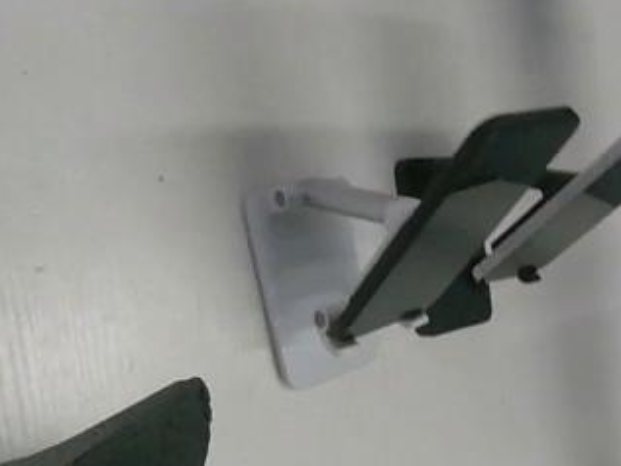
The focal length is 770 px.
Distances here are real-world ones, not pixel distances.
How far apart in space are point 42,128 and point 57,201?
3.2 cm

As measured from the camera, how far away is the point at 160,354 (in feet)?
1.25

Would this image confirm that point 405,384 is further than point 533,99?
No

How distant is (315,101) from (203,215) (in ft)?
0.33

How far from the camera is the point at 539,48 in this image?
59.8 cm

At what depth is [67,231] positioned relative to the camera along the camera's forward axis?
1.184ft

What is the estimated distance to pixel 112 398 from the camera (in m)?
0.36

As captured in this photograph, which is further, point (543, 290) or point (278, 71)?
point (543, 290)

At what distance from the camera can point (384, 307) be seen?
377mm

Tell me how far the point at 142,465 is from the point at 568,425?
52.8cm

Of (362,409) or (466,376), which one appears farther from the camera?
(466,376)

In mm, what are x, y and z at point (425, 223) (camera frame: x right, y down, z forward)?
(48, -4, 321)

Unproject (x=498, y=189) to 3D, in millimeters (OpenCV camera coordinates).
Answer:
(82, -19, 334)

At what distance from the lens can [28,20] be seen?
0.36 m

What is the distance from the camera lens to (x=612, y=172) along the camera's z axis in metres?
0.38

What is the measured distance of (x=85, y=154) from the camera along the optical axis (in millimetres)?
370

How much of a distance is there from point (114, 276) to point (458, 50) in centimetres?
29.1

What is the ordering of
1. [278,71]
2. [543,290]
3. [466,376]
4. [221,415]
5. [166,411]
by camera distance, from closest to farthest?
[166,411], [221,415], [278,71], [466,376], [543,290]

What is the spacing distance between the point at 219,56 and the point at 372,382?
0.662ft

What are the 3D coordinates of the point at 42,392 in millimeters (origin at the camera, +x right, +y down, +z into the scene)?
(-113, 69, 346)

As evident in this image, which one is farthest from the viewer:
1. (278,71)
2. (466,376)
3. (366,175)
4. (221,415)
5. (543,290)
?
(543,290)

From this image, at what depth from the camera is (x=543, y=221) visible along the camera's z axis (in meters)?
0.40

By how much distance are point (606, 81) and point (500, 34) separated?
0.15 m
